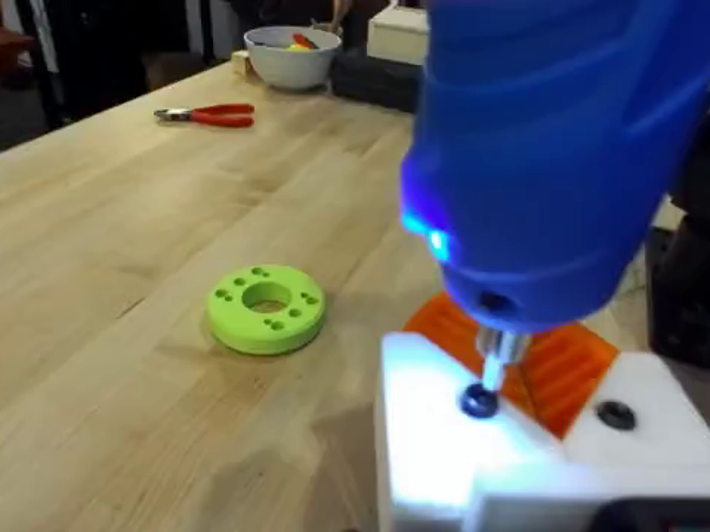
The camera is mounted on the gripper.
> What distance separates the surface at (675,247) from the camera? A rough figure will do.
45 cm.
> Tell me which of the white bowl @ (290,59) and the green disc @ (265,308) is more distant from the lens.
The white bowl.
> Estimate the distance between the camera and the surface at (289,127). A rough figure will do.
74 cm.
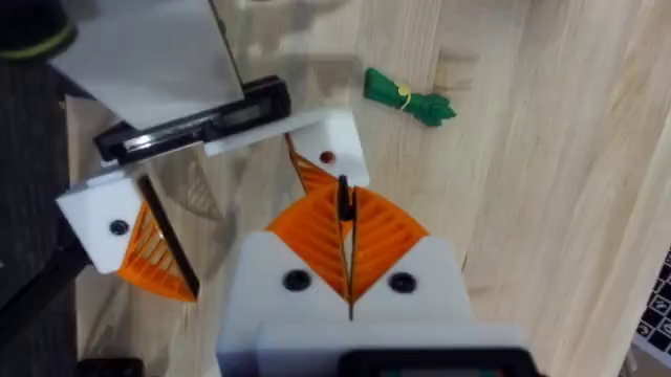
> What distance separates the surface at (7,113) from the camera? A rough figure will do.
108 cm.
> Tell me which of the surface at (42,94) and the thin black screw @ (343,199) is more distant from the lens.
The surface at (42,94).
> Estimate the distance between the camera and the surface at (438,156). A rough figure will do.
44 cm.
